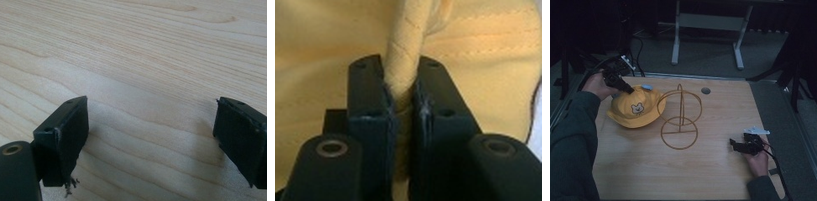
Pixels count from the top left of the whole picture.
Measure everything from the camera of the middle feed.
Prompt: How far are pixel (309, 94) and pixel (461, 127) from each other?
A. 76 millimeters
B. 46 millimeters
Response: A

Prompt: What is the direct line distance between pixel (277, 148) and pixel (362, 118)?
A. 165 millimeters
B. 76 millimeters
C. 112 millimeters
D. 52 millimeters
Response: B

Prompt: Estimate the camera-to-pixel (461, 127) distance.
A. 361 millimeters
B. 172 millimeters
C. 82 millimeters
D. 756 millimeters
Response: C

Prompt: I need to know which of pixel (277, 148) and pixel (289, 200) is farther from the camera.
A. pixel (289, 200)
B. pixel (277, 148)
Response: B

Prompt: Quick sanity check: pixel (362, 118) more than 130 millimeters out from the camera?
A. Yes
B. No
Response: B

